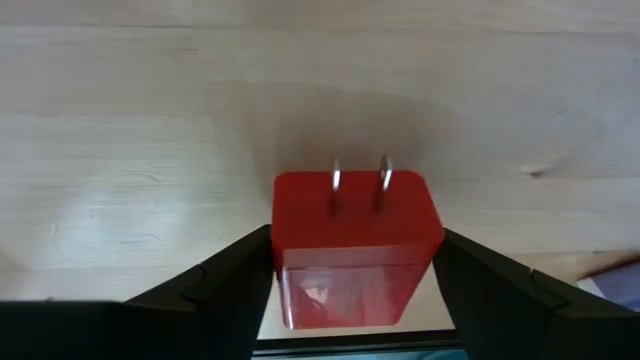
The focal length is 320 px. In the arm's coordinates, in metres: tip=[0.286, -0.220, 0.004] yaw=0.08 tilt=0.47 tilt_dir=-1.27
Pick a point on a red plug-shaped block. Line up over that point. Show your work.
Red plug-shaped block: pixel (358, 233)
Where the gripper would land: (352, 239)
Offset right in the image ~ -0.001 m
Offset up in the image ~ 0.020 m
Image right, in the arm's axes = (cos(yaw), sin(yaw)) = (cos(0.08), sin(0.08)) = (0.997, 0.080)
Image up, in the arm's axes = (-sin(yaw), cos(yaw)) = (-0.080, 0.997)
Move = offset right * image right + offset up * image up = -0.001 * (0.997, 0.080) + 0.020 * (-0.080, 0.997) = (-0.003, 0.020) m
Target = tip + move = (0.286, -0.220) + (-0.003, 0.020) = (0.283, -0.200) m
Distance to move = sqrt((-0.003)**2 + 0.020**2) = 0.02022 m
Already lined up (within 0.02 m)? 0.02022 >= 0.02, so no
